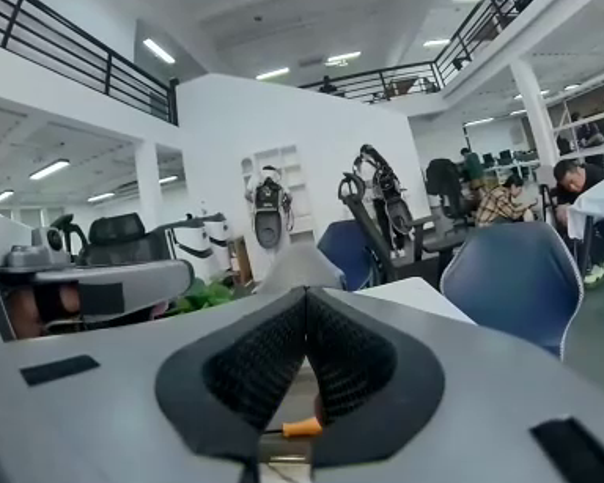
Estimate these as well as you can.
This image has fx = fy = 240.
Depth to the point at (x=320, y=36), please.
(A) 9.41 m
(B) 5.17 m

(B) 5.17 m

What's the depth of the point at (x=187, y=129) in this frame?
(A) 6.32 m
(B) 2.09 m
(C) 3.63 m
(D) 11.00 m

(C) 3.63 m

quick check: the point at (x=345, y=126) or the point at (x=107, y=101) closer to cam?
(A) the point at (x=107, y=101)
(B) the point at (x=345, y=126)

(A) the point at (x=107, y=101)

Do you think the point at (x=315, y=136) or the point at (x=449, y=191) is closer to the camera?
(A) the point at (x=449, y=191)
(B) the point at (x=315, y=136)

(A) the point at (x=449, y=191)

